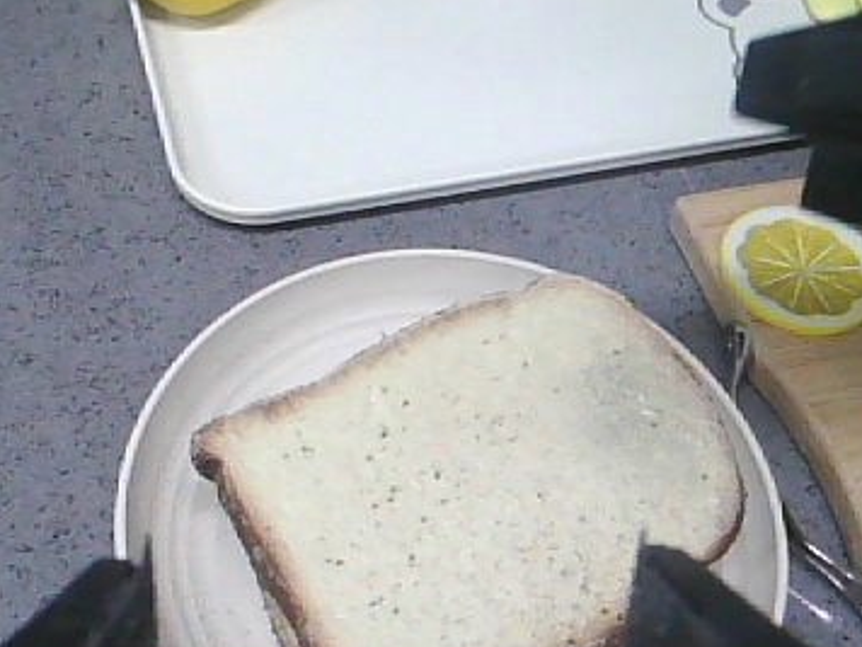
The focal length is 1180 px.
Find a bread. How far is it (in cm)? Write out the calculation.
Pixel: (439, 502)
Edges: (287, 619), (717, 412)
Size in the image = sqrt((717 - 287)^2 + (619 - 412)^2) = 477 px
True size: about 15.0 cm
Distance from the camera = focal length * true size / size in the image = 1180 * 15.0 / 477 = 37.1 cm
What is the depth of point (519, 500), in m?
0.346
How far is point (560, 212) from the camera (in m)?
0.464
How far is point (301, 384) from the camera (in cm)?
40.1
